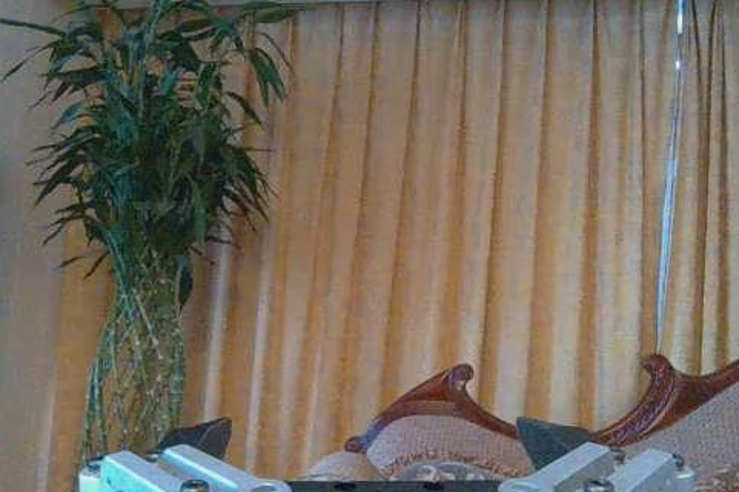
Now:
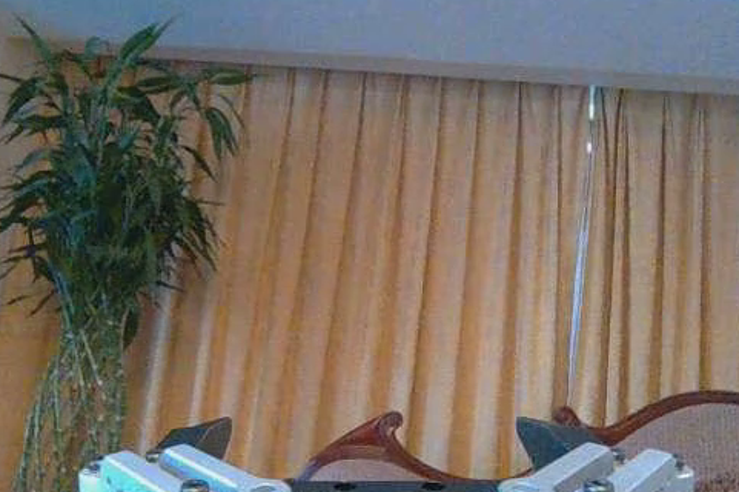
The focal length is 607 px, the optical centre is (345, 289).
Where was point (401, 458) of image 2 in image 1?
[473, 413]
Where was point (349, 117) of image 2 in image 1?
[404, 52]
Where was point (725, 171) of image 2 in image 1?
out of view
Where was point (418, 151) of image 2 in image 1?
[481, 83]
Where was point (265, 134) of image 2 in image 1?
[315, 77]
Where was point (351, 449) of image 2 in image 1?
[418, 405]
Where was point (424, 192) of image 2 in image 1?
[489, 128]
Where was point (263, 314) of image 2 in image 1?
[322, 268]
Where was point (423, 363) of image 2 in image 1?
[494, 313]
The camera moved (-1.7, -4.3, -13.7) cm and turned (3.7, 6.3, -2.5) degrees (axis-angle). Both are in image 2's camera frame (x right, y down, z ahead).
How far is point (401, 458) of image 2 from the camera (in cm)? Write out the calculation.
Same point in image 1: (473, 413)
Lens distortion: small
Without the rotation = (473, 413) rotated by (-3.7, -6.3, 2.5) degrees = (400, 456)
Shift in y = 456 − 458 = -2 px, too small to triangulate
Depth by eye ≈ 197.4 cm
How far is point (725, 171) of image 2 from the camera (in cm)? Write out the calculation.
Same point in image 1: out of view, so can't triangulate
Depth by eye ≈ 257.0 cm
